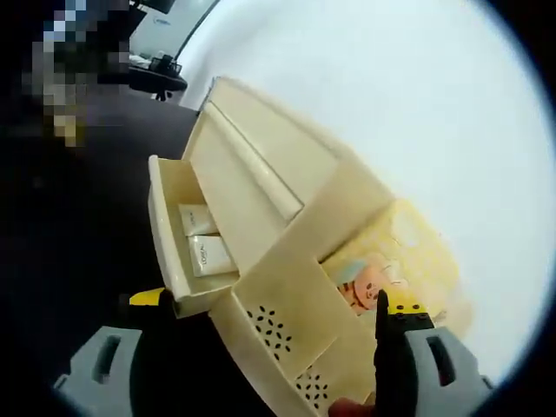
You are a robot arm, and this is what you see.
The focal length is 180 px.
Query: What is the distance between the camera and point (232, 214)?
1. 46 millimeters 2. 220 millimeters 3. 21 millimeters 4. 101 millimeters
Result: 4. 101 millimeters
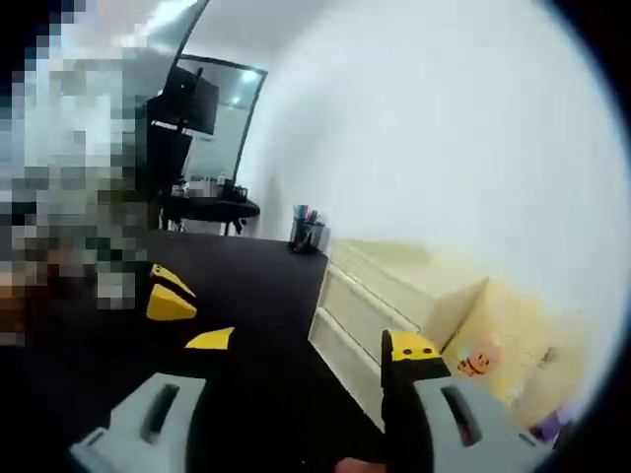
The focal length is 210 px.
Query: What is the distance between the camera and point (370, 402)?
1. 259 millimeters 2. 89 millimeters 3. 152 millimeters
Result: 3. 152 millimeters
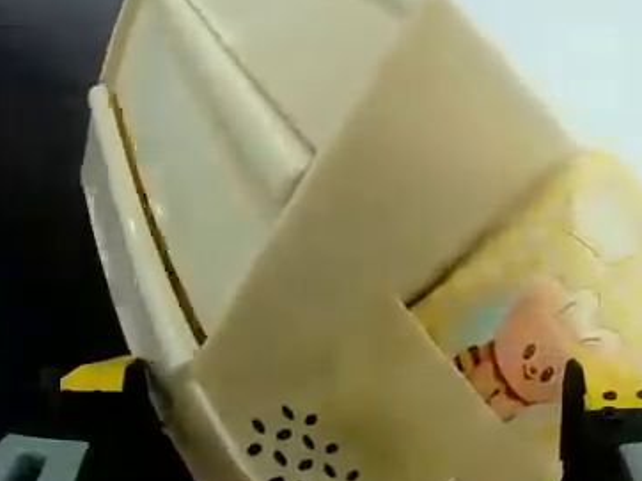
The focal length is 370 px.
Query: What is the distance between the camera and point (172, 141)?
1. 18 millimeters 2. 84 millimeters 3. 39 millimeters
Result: 2. 84 millimeters
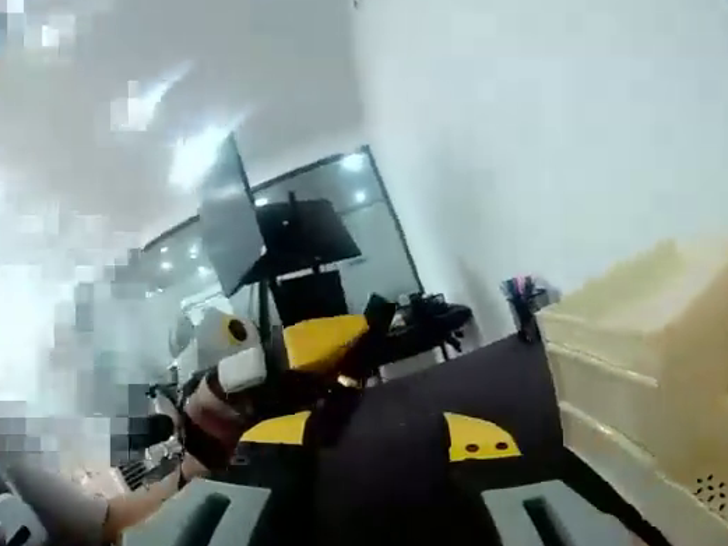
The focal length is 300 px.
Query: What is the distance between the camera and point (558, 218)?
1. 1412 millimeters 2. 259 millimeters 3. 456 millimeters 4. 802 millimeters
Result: 3. 456 millimeters
